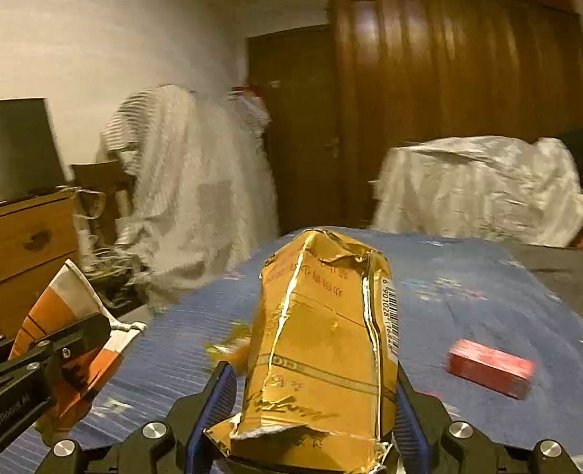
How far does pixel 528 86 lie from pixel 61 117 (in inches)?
106.66

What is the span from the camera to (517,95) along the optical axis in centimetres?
162.7

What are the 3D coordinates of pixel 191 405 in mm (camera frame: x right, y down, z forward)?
(-30, 48, 82)

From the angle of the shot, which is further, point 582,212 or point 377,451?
point 582,212

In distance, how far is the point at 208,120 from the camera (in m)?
1.790

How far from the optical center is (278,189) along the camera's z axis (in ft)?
9.277

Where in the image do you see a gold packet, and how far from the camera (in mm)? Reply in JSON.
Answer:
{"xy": [321, 352], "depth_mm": 94}

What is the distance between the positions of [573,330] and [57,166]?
1736mm

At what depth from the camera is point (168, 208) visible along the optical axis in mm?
1439

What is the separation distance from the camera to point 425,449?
0.200ft

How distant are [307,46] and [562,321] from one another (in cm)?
277.4

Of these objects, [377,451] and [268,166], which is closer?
[377,451]

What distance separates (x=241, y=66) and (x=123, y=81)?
146.7cm

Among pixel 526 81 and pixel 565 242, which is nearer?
pixel 565 242

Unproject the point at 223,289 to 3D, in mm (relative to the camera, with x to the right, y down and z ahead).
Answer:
(-162, 121, 754)

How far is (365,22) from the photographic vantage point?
1.884 meters

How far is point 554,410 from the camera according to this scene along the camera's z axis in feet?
0.896

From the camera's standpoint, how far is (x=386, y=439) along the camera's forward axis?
78mm

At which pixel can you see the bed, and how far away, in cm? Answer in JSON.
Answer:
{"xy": [572, 399], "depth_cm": 28.0}
